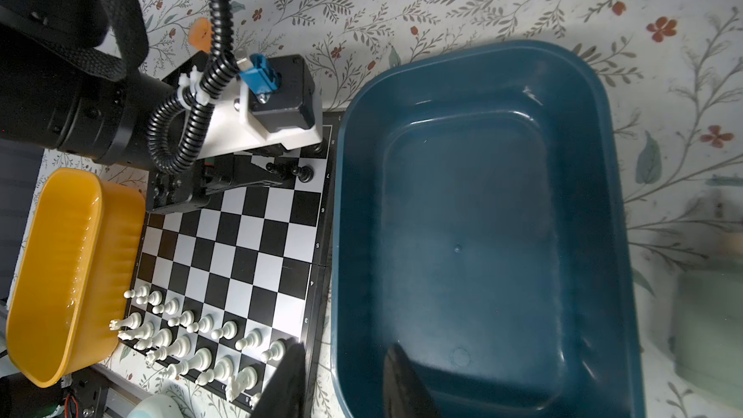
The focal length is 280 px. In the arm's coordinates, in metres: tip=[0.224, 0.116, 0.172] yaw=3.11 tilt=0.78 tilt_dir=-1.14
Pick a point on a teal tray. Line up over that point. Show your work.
Teal tray: pixel (612, 171)
Spot straight below the gripper: (420, 301)
Offset right in the image ≈ 0.115 m
Offset up in the image ≈ 0.072 m
Image right, in the arm's axes = (cos(yaw), sin(yaw)) = (cos(3.11), sin(3.11)) = (-1.000, 0.032)
Image up, in the arm's axes = (-sin(yaw), cos(yaw)) = (-0.032, -1.000)
Move = offset right × image right + offset up × image up = 0.115 × (-1.000, 0.032) + 0.072 × (-0.032, -1.000) = (-0.117, -0.068) m
Goal = tip + move = (0.224, 0.116) + (-0.117, -0.068) = (0.107, 0.048) m
Length of the move = √((-0.117)² + (-0.068)²) = 0.135 m
Lined up to begin with (within 0.02 m)? 0.135 ≥ 0.02, so no
